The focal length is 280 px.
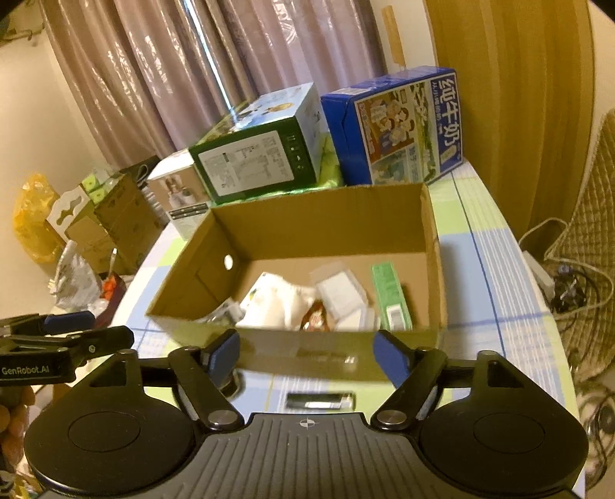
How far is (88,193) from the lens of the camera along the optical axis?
120.4 centimetres

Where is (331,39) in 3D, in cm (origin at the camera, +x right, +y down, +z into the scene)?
(11.5, -107.8, 105.6)

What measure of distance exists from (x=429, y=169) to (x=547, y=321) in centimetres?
37.0

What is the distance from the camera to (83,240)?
1.021m

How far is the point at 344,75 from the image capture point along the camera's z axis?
3.921ft

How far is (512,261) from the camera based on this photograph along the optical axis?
361 mm

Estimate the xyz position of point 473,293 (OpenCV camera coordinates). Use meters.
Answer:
(0.231, 0.039, 0.352)

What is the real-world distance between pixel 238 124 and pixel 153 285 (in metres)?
0.387

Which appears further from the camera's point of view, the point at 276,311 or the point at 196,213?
the point at 196,213

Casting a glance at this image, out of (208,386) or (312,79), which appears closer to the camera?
(208,386)

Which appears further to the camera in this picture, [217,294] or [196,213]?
[196,213]

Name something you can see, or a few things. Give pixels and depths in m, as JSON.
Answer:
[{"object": "green packet", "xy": [390, 295], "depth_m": 0.327}, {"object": "open cardboard box", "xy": [327, 218], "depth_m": 0.417}, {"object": "brown sachet", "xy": [315, 316], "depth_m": 0.386}]

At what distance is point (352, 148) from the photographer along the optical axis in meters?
0.449

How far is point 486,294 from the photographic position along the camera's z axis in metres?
0.344

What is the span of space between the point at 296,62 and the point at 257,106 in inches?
35.13

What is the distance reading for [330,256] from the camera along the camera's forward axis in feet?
1.565

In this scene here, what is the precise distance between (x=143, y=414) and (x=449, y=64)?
0.701 metres

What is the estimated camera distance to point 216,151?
1.444 feet
